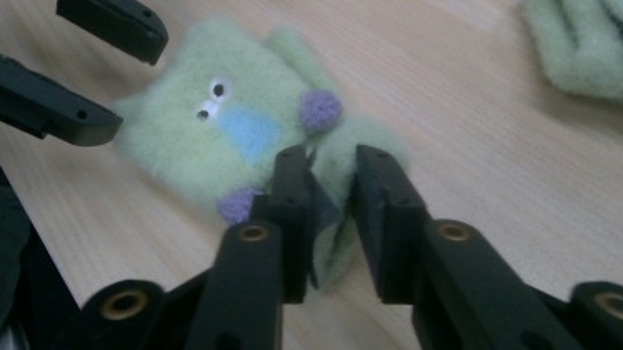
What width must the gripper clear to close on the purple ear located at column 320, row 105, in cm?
I'd estimate 1.2 centimetres.
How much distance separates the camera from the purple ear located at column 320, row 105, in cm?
It's about 10.3 centimetres away.
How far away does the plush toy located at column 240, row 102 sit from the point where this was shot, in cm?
The plush toy located at column 240, row 102 sits about 11.7 centimetres away.
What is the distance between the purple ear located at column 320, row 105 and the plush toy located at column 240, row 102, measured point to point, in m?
Roughly 0.028 metres in a straight line.
